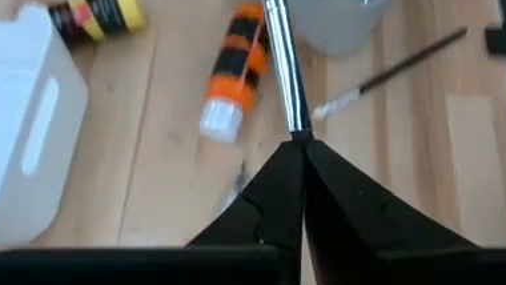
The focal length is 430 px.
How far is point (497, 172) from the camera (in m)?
0.293
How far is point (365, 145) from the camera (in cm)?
30.1
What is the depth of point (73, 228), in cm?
27.9
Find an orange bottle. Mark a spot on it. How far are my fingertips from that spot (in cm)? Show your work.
Where the fingertips would meet: at (306, 163), depth ≈ 11.0 cm
Orange bottle: at (244, 55), depth ≈ 29.5 cm
Ahead = object depth - fingertip depth = 29.5 - 11.0 = 18.5 cm
Right of the fingertips ≈ -2.5 cm
Down from the fingertips ≈ -4.1 cm
Straight-line distance = √(ahead² + right² + down²) = √(18.5² + (-2.5)² + (-4.1)²) = 19.1 cm
